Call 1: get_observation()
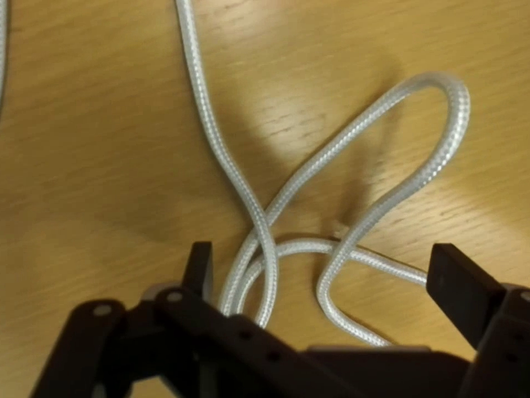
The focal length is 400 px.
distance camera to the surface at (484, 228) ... 20.8 centimetres
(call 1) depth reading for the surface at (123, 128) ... 16.2 centimetres
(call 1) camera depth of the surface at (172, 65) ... 15.8 centimetres
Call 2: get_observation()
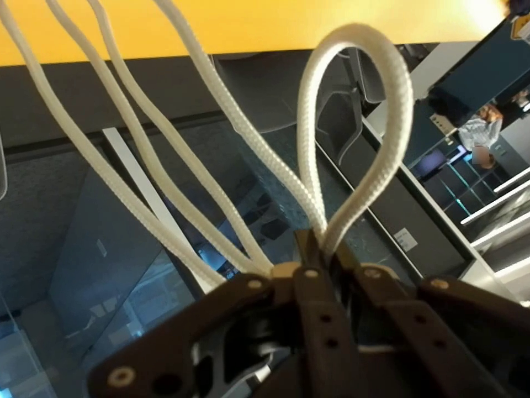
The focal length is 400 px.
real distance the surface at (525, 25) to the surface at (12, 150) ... 416.7 centimetres
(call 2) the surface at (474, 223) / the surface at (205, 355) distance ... 738.3 centimetres
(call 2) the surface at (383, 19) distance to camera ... 150.1 centimetres
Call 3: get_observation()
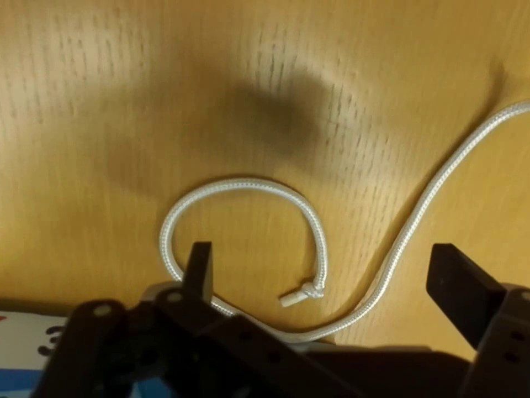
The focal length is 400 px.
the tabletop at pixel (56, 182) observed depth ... 19.1 centimetres
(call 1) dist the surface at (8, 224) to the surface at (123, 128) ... 6.4 centimetres
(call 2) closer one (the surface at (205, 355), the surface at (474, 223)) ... the surface at (205, 355)
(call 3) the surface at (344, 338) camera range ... 27.8 centimetres
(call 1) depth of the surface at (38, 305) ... 18.0 centimetres
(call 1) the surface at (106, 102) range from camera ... 15.8 centimetres
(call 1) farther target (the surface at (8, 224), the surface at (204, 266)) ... the surface at (8, 224)
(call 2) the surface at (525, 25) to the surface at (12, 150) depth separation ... 150.1 centimetres
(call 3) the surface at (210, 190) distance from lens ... 20.2 centimetres
